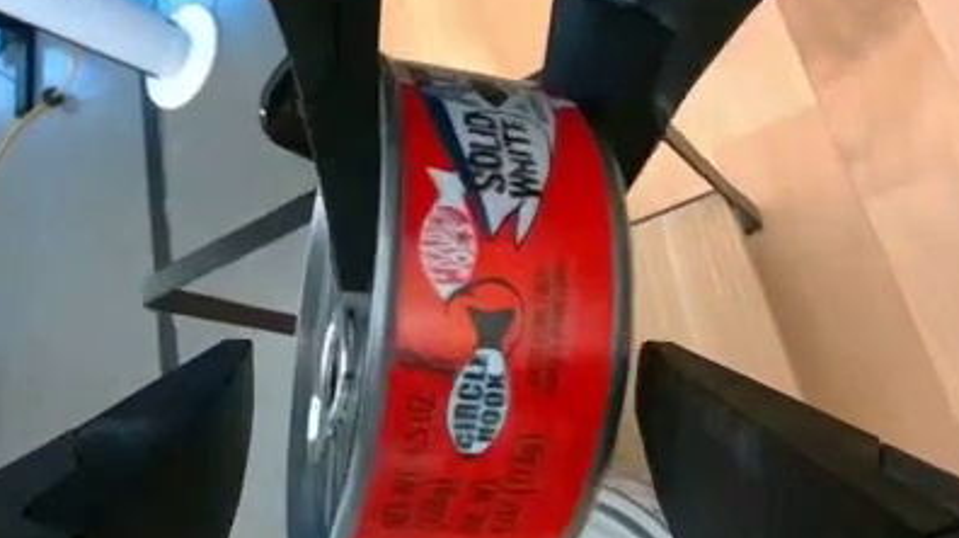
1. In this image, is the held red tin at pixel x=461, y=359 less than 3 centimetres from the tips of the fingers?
Yes
